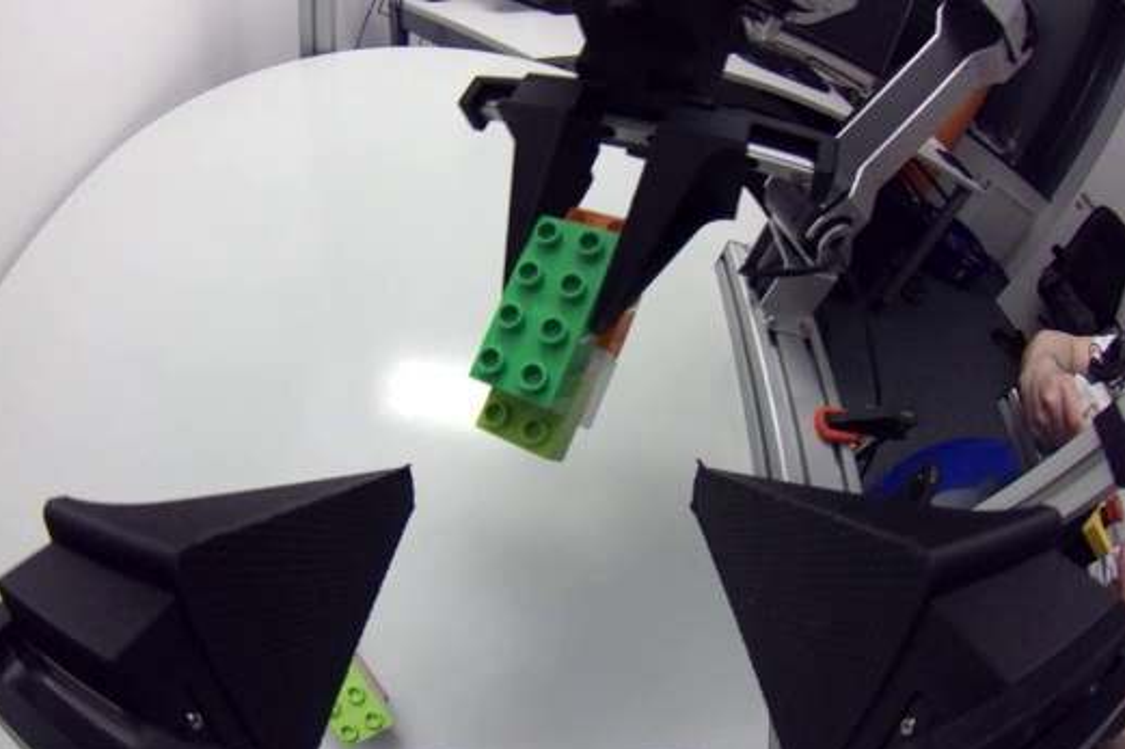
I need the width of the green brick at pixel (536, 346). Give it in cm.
3.1 centimeters
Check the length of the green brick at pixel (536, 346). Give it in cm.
6.1 centimeters
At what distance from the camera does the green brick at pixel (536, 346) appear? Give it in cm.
15.7 centimeters
